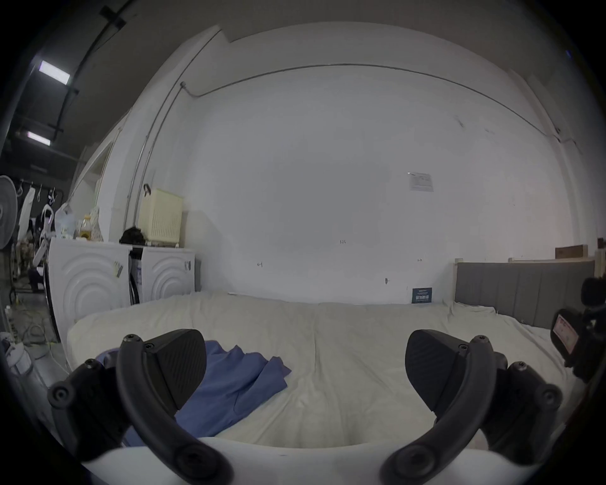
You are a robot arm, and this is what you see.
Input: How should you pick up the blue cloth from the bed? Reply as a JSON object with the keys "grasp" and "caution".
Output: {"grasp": "pinch a raised fold of the fabric between both jaws and lift slowly", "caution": "avoid catching the bed sheet underneath"}
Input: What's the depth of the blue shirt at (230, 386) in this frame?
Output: Approx. 1.0ft
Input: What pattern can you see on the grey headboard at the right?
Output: It has vertical lines dividing it into upright panels.
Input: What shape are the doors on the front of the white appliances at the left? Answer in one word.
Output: Round
